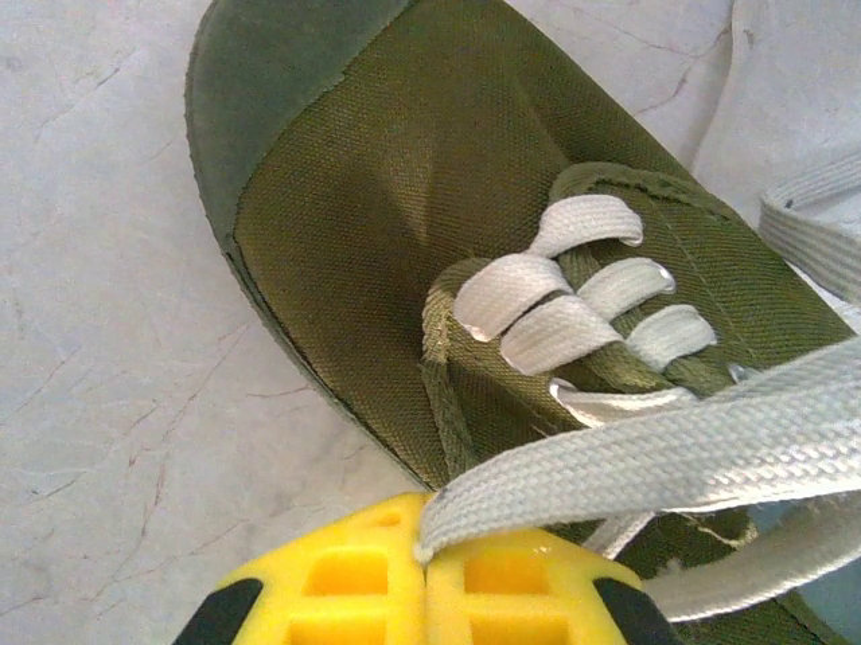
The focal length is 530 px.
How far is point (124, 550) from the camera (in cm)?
13.5
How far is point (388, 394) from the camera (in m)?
0.12
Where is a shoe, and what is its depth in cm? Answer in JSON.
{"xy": [386, 147], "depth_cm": 12.0}
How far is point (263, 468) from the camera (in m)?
0.14
